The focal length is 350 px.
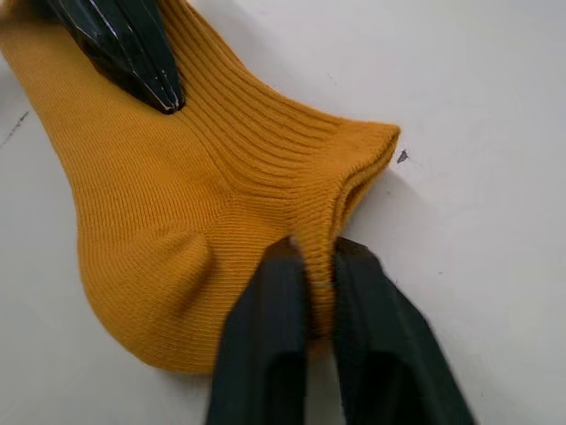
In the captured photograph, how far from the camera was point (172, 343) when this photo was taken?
82 millimetres

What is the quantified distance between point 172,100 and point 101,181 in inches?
1.77

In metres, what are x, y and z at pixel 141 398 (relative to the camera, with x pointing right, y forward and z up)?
(-0.033, 0.080, -0.044)

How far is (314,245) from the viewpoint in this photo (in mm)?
82

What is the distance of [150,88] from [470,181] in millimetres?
122

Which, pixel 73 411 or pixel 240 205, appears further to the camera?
pixel 240 205

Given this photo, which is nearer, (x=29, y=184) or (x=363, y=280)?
(x=363, y=280)

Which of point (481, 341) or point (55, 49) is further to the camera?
point (55, 49)

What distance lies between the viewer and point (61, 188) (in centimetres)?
11.2

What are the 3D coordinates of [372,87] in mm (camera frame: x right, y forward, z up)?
(37, 142, 51)

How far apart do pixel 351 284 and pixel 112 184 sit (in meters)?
0.08

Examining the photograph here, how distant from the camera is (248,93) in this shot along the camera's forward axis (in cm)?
13.0

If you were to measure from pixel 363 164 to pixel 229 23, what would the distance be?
113mm

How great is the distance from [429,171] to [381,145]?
25 millimetres

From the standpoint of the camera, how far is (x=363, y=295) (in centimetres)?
6.6

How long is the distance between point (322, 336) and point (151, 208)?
0.06 m

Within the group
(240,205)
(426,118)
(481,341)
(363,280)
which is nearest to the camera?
(363,280)

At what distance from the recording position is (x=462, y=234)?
0.11 m

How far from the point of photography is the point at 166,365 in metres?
0.08

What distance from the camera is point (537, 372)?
8.6 centimetres

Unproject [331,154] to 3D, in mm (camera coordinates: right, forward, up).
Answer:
(15, 106, 18)

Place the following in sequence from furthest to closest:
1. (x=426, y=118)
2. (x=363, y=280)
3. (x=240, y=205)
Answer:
(x=426, y=118)
(x=240, y=205)
(x=363, y=280)

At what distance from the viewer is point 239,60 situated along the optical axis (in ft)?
0.47
